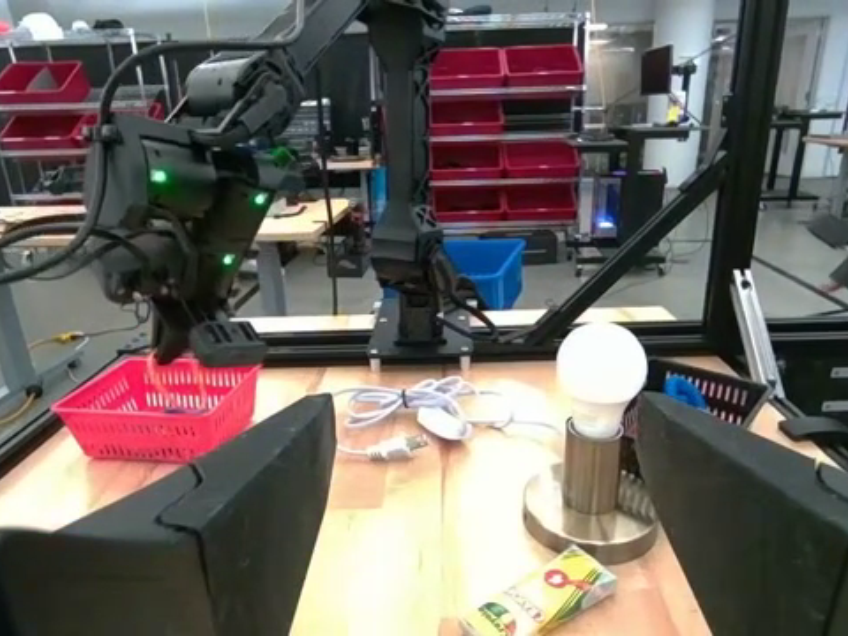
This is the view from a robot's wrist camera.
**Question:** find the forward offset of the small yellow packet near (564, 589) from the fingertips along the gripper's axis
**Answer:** 6.7 in

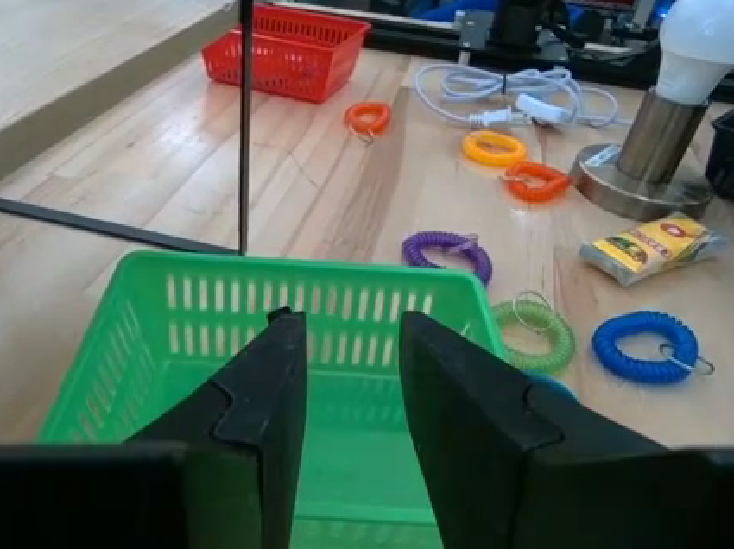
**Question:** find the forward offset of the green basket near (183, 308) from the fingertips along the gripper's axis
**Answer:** 5.1 in

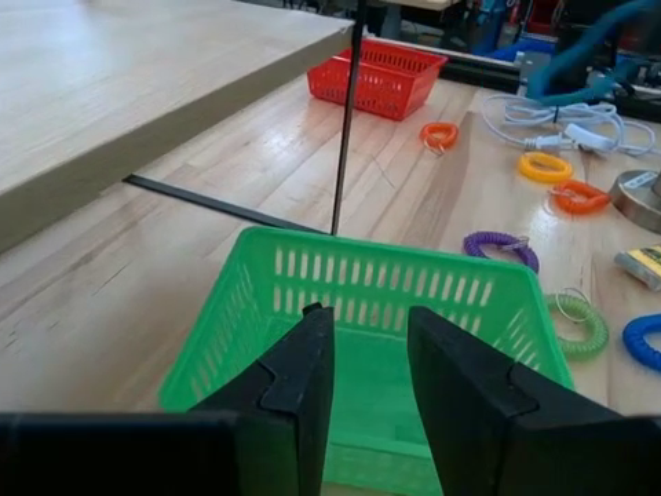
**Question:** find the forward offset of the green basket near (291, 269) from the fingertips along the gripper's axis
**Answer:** 5.2 in

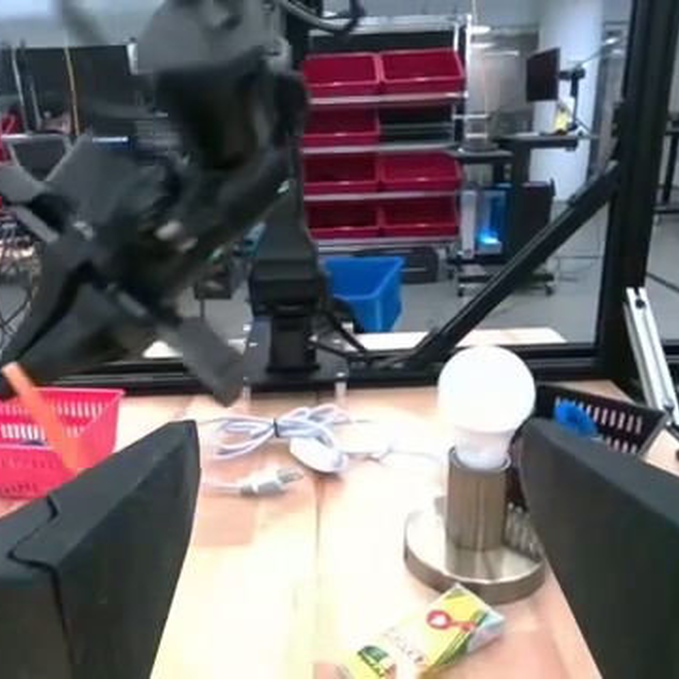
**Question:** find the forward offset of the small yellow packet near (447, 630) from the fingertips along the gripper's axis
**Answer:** 6.6 in

